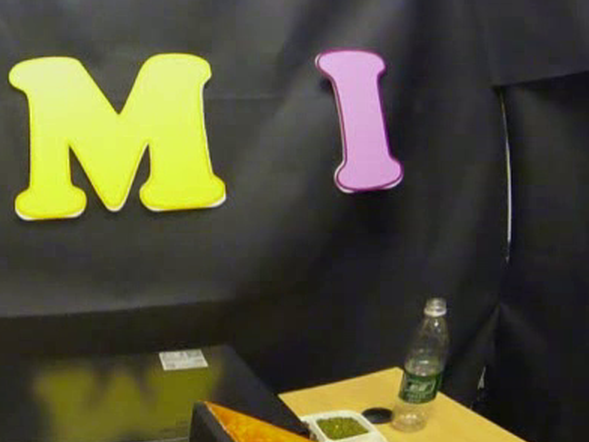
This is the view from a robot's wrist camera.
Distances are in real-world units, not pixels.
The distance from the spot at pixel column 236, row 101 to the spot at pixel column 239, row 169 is 0.124 metres.
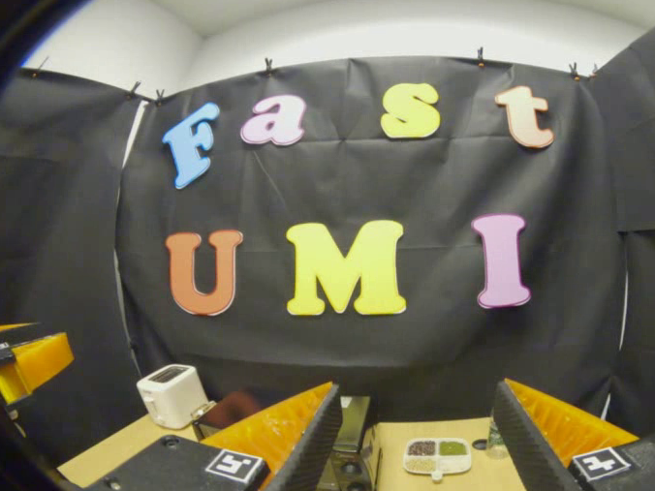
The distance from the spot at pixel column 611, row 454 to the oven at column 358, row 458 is 0.490 metres.
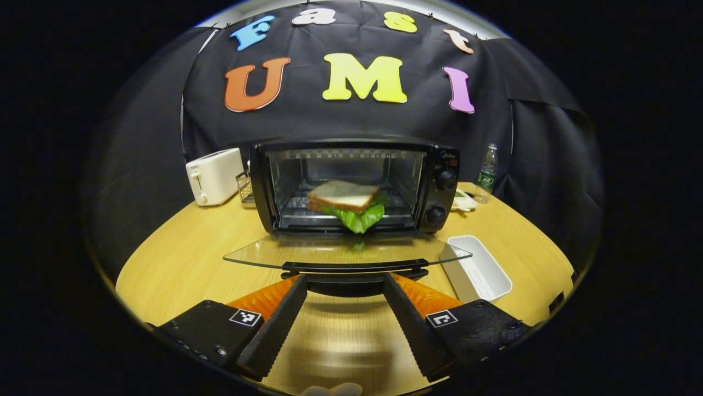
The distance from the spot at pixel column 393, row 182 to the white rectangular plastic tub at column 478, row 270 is 0.279 metres.
